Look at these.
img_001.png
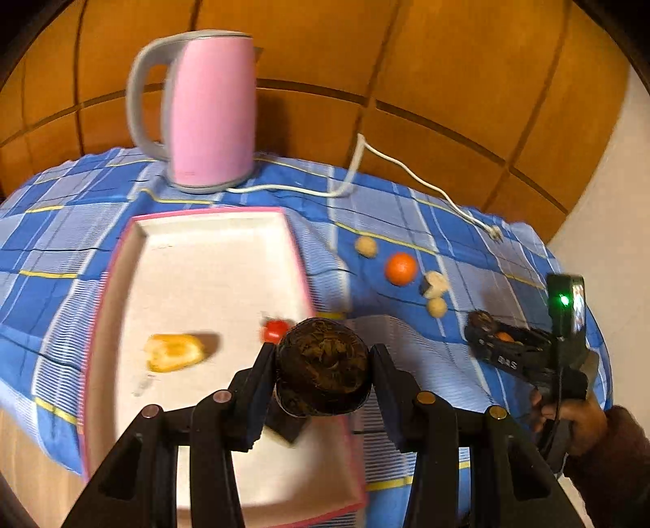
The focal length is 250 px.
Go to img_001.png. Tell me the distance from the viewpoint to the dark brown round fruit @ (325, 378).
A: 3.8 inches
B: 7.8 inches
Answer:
A: 3.8 inches
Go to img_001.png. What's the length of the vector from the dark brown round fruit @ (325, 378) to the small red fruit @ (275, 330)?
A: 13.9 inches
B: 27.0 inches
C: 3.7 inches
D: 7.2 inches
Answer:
C: 3.7 inches
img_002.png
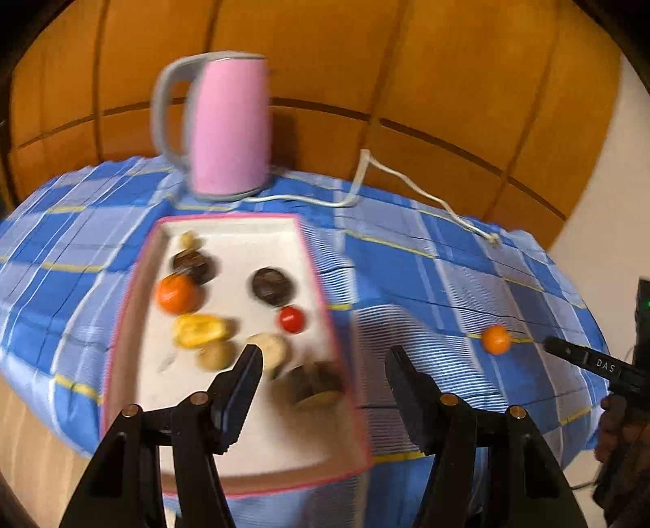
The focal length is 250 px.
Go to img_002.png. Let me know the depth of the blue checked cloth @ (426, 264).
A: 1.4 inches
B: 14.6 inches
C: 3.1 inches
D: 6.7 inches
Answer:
B: 14.6 inches
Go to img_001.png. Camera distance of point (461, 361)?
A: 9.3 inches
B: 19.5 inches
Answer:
A: 9.3 inches
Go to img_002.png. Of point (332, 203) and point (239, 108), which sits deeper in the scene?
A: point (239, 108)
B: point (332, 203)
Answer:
B: point (332, 203)
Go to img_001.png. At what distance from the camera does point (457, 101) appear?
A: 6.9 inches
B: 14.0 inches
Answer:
B: 14.0 inches
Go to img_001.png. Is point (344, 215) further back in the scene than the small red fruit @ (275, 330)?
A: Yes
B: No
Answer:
A: Yes
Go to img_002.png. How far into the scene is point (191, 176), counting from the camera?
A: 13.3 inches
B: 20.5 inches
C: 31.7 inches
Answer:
A: 13.3 inches
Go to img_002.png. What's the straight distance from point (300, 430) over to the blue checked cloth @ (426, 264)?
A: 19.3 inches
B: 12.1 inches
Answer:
B: 12.1 inches
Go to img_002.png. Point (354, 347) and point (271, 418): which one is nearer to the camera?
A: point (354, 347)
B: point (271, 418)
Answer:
B: point (271, 418)
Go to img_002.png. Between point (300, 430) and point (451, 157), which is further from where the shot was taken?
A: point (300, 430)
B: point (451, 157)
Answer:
B: point (451, 157)
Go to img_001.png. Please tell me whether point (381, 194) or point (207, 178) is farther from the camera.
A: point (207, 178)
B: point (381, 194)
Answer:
B: point (381, 194)
